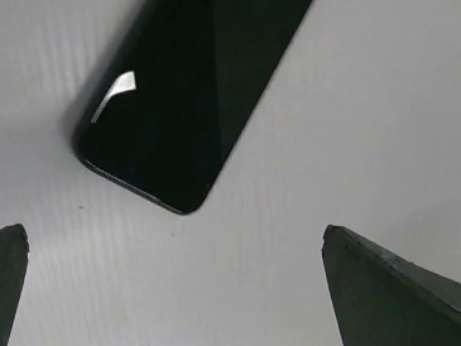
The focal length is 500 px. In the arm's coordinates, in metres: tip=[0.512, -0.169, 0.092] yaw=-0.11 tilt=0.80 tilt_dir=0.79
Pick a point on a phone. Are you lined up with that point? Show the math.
Phone: pixel (200, 53)
Where the gripper would land if it went straight down: (83, 178)
Offset right in the picture ≈ 0.050 m
Offset up in the picture ≈ 0.049 m
Picture right, in the arm's axes = (cos(yaw), sin(yaw)) = (cos(-0.11), sin(-0.11)) = (0.994, -0.110)
Picture up, in the arm's axes = (-sin(yaw), cos(yaw)) = (0.110, 0.994)
Move = offset right × picture right + offset up × picture up = 0.050 × (0.994, -0.110) + 0.049 × (0.110, 0.994) = (0.055, 0.043) m
New position = tip + move = (0.512, -0.169) + (0.055, 0.043) = (0.567, -0.126) m
Length of the move = √(0.055² + 0.043²) = 0.070 m
Lined up (within 0.02 m)? 0.070 ≥ 0.02, so no
